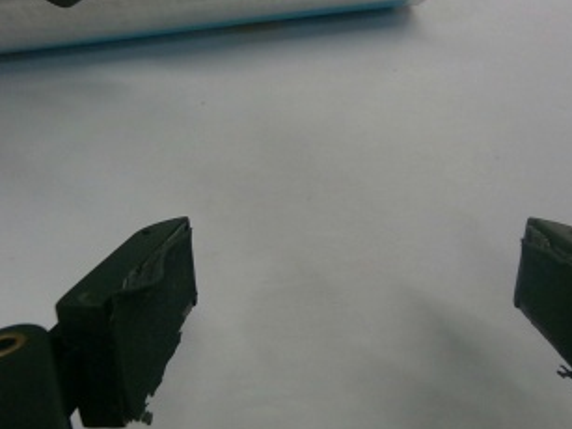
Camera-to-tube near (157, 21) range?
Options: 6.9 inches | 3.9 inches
6.9 inches
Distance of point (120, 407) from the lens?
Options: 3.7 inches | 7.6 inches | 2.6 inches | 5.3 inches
2.6 inches
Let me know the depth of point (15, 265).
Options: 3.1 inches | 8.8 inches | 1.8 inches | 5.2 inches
5.2 inches
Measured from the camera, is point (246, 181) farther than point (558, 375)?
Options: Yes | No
Yes
